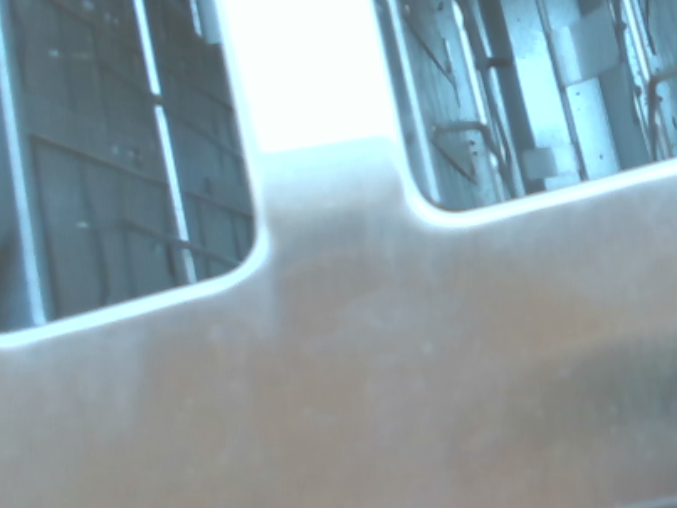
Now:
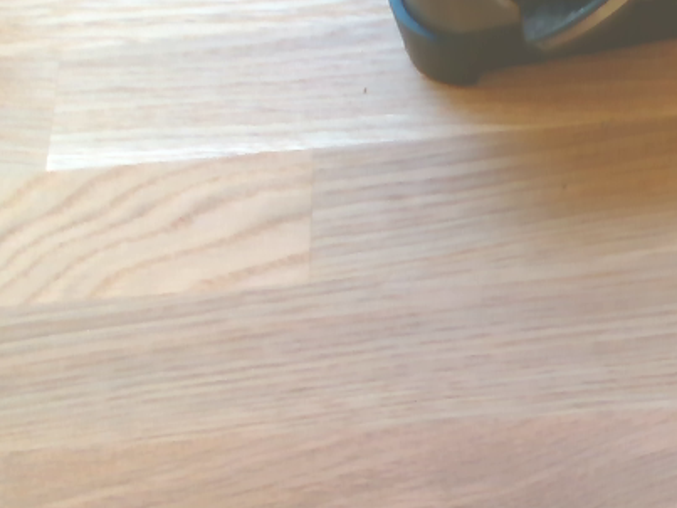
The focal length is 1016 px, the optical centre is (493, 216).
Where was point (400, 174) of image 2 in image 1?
out of view
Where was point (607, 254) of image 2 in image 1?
out of view
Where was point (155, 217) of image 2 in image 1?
out of view
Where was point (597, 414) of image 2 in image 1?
out of view
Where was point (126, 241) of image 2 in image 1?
out of view
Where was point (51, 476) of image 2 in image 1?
out of view
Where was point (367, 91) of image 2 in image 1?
out of view
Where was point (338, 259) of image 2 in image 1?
out of view
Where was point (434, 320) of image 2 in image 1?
out of view
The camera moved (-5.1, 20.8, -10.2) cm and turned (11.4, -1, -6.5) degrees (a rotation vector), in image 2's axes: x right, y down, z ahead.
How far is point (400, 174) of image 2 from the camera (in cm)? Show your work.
In image 1: out of view, so can't triangulate
Depth ≈ 35.1 cm
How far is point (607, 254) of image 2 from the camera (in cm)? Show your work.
In image 1: out of view, so can't triangulate
Depth ≈ 33.2 cm
